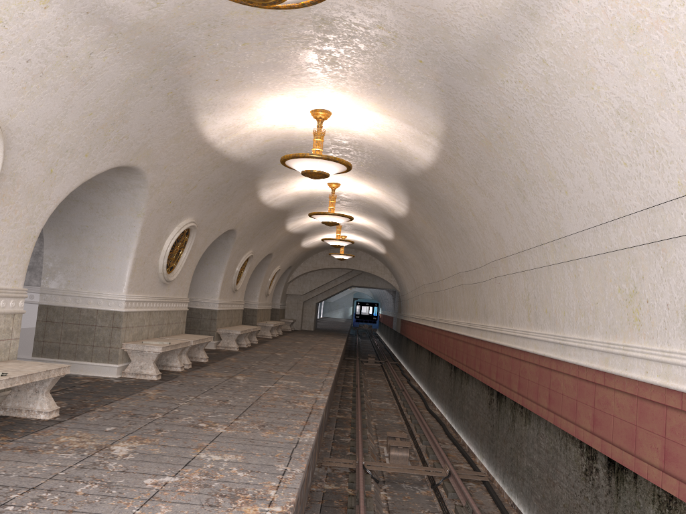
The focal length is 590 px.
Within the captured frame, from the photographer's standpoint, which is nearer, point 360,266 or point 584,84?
point 584,84

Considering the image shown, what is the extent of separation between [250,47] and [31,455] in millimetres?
4294

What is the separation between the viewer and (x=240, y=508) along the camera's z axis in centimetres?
377

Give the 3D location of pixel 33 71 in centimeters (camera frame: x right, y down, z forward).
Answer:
(-252, -151, 485)

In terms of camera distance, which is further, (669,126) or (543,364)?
(543,364)

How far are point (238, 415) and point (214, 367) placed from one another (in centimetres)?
450

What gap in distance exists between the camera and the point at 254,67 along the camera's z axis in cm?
668

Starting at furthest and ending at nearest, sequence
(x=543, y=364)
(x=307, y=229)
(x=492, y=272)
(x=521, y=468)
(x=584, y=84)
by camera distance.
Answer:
(x=307, y=229) → (x=492, y=272) → (x=521, y=468) → (x=543, y=364) → (x=584, y=84)

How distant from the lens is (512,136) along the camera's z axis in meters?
5.80

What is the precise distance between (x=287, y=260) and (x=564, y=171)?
1842 centimetres

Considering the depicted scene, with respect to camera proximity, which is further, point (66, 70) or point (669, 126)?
point (66, 70)

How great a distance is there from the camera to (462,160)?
759 centimetres

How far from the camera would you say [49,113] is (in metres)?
5.39

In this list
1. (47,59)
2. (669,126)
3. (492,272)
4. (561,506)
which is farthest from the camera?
(492,272)

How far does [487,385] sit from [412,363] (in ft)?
41.0

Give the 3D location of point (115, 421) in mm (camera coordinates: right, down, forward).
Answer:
(-2261, 1635, 5905)

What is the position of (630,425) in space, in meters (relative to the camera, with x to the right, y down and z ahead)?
(2.18, 1.28, 4.51)

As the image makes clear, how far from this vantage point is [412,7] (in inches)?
195

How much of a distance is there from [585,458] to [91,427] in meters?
4.62

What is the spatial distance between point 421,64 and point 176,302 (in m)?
7.29

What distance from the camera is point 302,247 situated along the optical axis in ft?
75.8

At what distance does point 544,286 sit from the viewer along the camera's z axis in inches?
261

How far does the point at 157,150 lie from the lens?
7.61 meters
